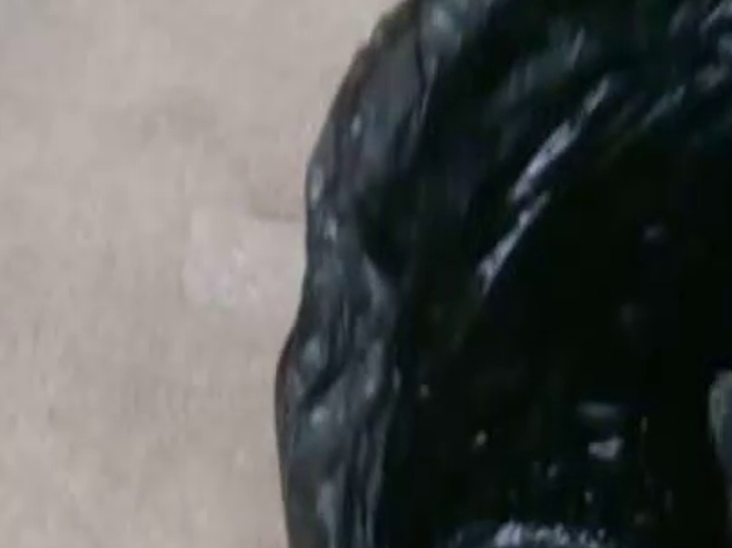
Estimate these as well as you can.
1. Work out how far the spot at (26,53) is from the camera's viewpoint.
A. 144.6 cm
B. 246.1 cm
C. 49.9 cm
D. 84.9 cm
C. 49.9 cm
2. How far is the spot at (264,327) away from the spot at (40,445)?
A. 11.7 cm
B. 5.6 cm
A. 11.7 cm
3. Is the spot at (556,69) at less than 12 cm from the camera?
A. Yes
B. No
B. No
